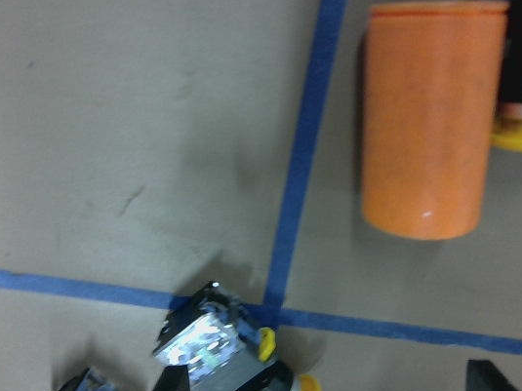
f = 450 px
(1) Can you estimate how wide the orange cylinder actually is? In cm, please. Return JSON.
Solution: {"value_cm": 4.6}
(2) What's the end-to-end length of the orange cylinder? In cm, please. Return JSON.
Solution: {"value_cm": 8.2}
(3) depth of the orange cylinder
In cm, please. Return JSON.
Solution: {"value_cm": 14.6}
